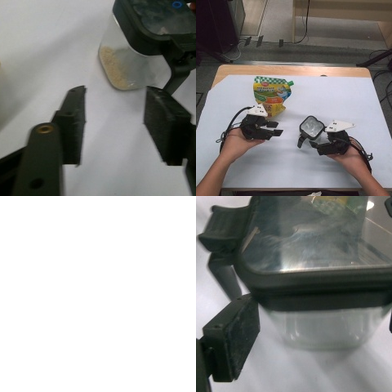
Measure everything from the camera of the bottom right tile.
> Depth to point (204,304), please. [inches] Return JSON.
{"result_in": 7}
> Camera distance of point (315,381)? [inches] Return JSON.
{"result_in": 5}
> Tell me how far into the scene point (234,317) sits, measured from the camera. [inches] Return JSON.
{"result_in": 3}
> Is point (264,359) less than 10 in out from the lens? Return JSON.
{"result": true}
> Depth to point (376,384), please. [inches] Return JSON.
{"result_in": 5}
